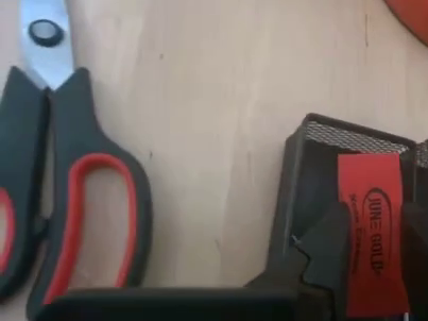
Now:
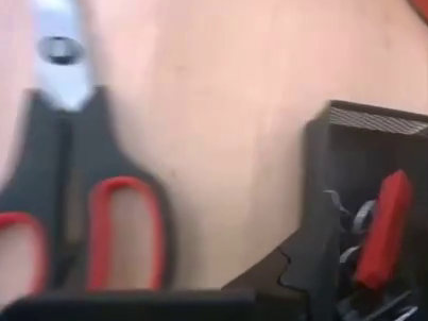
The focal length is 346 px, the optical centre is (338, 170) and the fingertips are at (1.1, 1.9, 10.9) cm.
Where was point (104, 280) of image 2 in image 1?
[76, 258]
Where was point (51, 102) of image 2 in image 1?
[33, 79]
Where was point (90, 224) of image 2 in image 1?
[64, 200]
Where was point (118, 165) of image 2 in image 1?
[97, 142]
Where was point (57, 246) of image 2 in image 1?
[31, 220]
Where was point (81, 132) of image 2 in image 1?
[60, 108]
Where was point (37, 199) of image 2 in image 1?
[10, 173]
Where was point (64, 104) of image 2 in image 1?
[45, 82]
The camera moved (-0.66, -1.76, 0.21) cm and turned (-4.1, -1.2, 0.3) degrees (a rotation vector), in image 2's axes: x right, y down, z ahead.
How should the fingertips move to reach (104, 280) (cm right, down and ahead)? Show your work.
Match in image 1: (76, 258)
Lens distortion: small
Without the rotation = (76, 258) rotated by (4.1, 1.2, -0.3) degrees = (91, 232)
Disparity in y = 232 − 280 = -48 px
Pixels from centre = 232 − 170 = 62 px
Depth = (focal length × move down − pixels from centre × move ahead) / disparity = (346 × (-1.76) − 62 × 0.21) / (-48) = (-608.96 − 13.02) / (-48) = -621.98 / (-48) = 13.0 cm
Right of the camera = (x − centre x) × depth / focal length = (104 − 338) × 13.0 / 346 = -8.8 cm
Down from the camera = (y − centre y) × depth / focal length = (280 − 170) × 13.0 / 346 = 4.1 cm
Offset = (right, down, depth) − fingertips = (-8.8, 4.1, 13.0) − (1.1, 1.9, 10.9) = (-9.9, 2.2, 2.1) cm
Between the fingers? no
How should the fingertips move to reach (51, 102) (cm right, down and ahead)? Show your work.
Match in image 1: (33, 79)
Lens distortion: small
Without the rotation = (33, 79) rotated by (4.1, 1.2, -0.3) degrees = (39, 56)
Disparity in y = 56 − 102 = -46 px
Pixels from centre = 56 − 170 = -114 px
Depth = (focal length × move down − pixels from centre × move ahead) / disparity = (346 × (-1.76) − (-114) × 0.21) / (-46) = (-608.96 − (-23.94)) / (-46) = -585.02 / (-46) = 12.7 cm
Right of the camera ≈ -10.7 cm
Down from the camera ≈ -2.5 cm
Offset = (right, down, depth) − fingertips = (-10.7, -2.5, 12.7) − (1.1, 1.9, 10.9) = (-11.8, -4.4, 1.8) cm
Between the fingers? no
